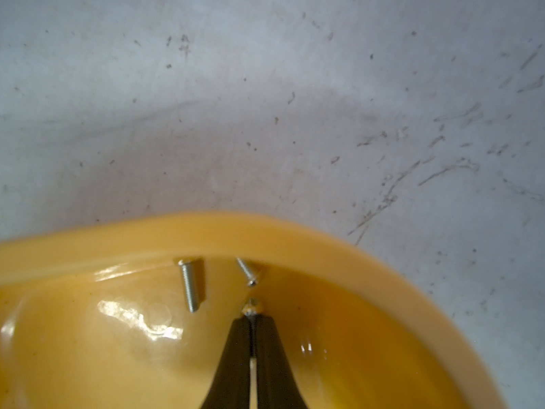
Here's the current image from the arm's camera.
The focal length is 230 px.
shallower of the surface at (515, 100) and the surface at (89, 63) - The surface at (89, 63)
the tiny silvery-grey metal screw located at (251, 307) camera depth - 9.8 centimetres
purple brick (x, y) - Not visible
